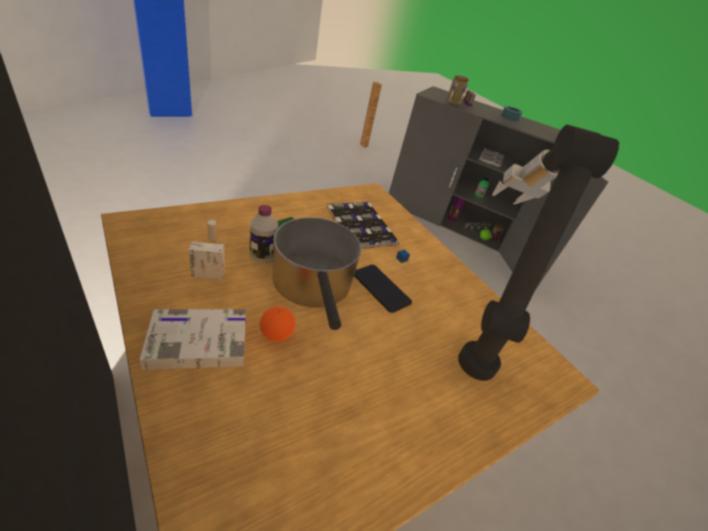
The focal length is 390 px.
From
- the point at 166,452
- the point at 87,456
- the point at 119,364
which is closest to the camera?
the point at 166,452

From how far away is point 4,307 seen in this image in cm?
42.7

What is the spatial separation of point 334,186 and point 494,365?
2.133 metres

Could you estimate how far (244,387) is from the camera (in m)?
0.699

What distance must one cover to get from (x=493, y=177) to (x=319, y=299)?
2090mm

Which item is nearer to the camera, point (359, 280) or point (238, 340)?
point (238, 340)

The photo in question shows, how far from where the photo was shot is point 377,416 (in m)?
0.705

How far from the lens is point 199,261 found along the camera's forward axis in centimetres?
85.2

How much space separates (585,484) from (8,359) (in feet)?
5.618

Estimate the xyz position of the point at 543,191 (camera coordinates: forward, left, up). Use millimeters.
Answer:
(972, -478, 186)

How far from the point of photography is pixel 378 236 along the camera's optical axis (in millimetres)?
1128

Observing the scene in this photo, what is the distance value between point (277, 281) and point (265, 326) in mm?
153

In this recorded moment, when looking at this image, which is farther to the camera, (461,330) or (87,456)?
(461,330)

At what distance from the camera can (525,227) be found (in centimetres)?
225.2

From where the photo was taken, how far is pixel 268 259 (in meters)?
0.961

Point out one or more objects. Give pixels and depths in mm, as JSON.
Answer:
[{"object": "pot", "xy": [317, 253], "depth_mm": 1021}, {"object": "box", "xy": [207, 260], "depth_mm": 853}, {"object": "bottle", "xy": [262, 235], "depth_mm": 907}, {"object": "phone", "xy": [382, 288], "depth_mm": 963}]

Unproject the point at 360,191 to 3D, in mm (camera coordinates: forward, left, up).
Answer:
(1342, -23, 257)

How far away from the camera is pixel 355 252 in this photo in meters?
0.932
